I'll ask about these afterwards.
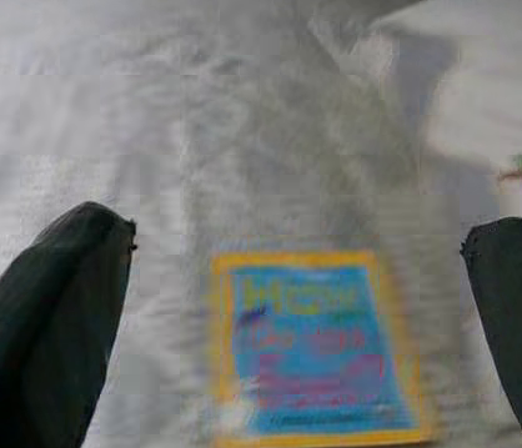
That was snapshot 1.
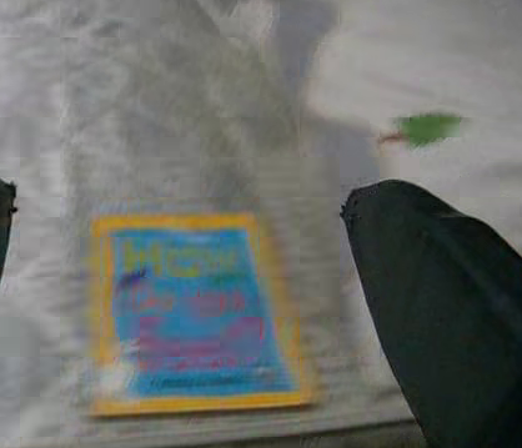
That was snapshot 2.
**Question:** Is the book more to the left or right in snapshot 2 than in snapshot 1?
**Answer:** left

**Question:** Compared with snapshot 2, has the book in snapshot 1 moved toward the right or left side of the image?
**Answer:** right

